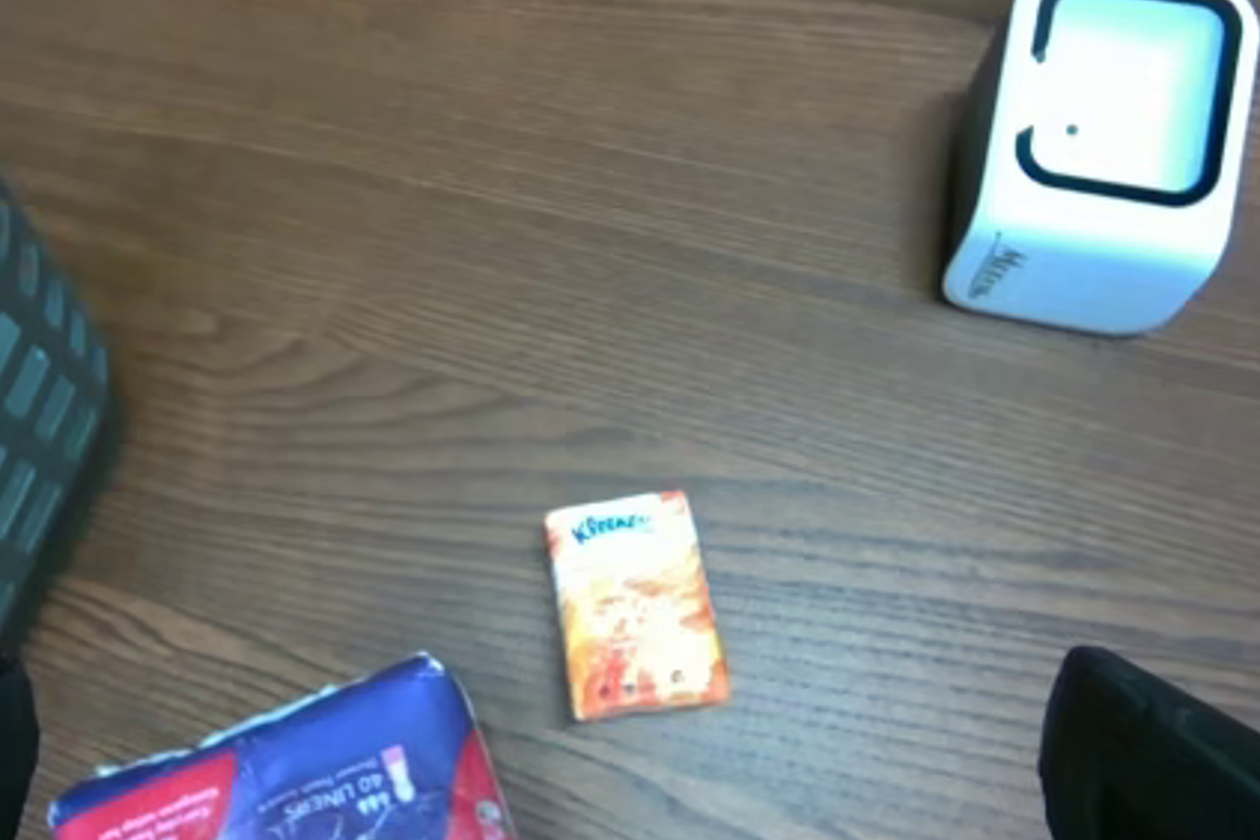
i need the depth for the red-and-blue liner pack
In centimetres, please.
29.2 cm.
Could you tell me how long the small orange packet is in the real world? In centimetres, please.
7.2 cm.
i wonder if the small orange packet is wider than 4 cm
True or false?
True.
